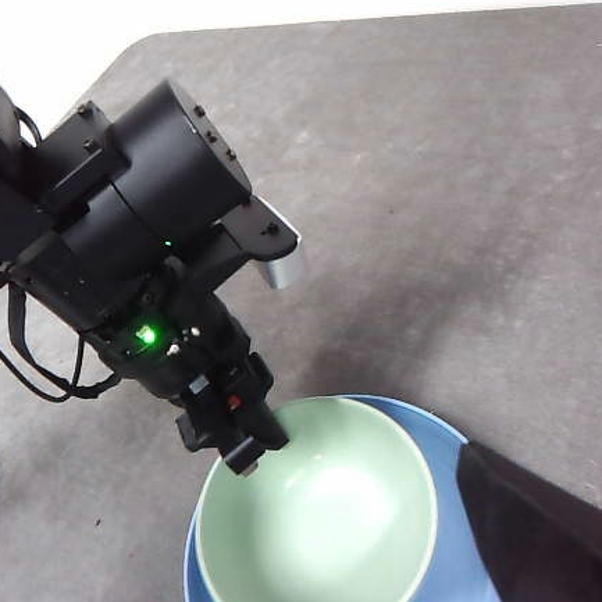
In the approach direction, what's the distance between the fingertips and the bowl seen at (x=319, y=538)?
Approximately 20.8 cm.
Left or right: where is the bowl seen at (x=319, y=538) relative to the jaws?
Right.
